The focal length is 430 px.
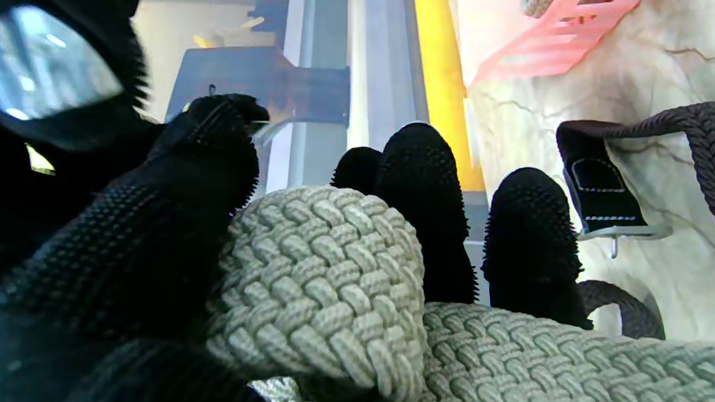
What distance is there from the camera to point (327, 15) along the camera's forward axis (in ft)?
2.32

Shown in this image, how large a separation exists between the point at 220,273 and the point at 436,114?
57.8 centimetres

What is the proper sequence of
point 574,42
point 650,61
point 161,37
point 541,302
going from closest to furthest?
point 541,302
point 650,61
point 574,42
point 161,37

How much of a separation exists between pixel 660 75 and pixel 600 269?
132 mm

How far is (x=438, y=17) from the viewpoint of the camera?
0.72 m

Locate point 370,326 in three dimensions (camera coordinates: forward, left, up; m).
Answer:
(0.069, -0.002, -0.020)

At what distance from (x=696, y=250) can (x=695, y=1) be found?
12.0cm

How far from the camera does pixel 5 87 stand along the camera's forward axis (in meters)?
0.06

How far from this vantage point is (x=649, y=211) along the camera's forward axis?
246 millimetres

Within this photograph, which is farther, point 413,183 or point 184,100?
point 184,100

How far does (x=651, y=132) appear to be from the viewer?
208 millimetres

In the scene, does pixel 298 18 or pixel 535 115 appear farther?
pixel 298 18

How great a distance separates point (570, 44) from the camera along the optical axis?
0.29 metres

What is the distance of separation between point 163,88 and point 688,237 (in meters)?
0.61

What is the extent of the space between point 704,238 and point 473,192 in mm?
355

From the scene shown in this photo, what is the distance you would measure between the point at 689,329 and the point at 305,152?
0.43 meters

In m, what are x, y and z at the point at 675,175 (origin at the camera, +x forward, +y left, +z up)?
(0.226, -0.164, 0.013)

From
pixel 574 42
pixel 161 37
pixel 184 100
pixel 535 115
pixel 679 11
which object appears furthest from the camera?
pixel 161 37

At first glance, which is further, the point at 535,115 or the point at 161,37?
the point at 161,37

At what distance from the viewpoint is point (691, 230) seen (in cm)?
21.7

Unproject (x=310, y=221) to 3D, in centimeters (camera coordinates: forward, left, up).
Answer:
(7.5, 0.8, -0.4)

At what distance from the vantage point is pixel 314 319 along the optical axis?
2.64 inches

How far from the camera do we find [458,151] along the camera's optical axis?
0.59 metres
